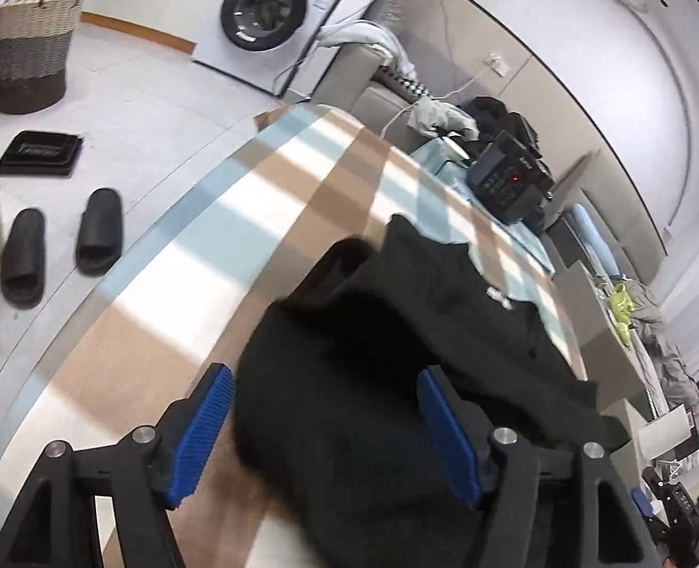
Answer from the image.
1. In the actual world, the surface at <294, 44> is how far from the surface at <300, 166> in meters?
1.72 meters
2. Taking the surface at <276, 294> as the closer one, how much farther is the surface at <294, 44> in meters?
1.29 meters
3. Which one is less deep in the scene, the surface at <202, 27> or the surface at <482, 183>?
The surface at <482, 183>
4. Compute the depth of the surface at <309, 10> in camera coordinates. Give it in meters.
1.40 meters
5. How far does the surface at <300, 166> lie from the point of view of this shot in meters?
0.39 meters
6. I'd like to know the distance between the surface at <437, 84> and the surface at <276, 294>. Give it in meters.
2.51 meters
